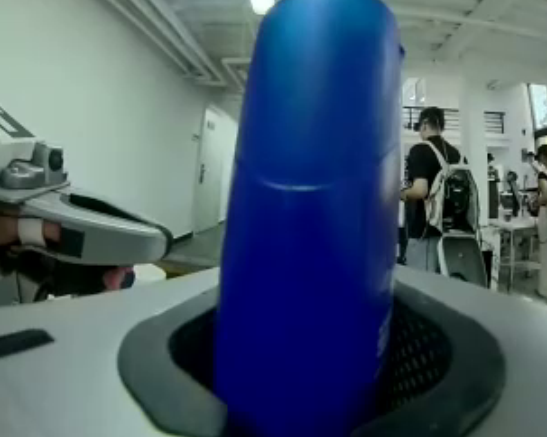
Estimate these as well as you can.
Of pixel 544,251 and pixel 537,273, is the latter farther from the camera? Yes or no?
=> yes
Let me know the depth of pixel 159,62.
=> 2.57m
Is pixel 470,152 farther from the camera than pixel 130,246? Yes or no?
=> yes
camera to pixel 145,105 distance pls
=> 2.55m
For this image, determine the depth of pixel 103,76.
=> 1.90m
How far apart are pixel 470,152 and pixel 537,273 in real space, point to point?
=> 1.89m
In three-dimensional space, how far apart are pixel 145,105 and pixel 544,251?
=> 4.37m
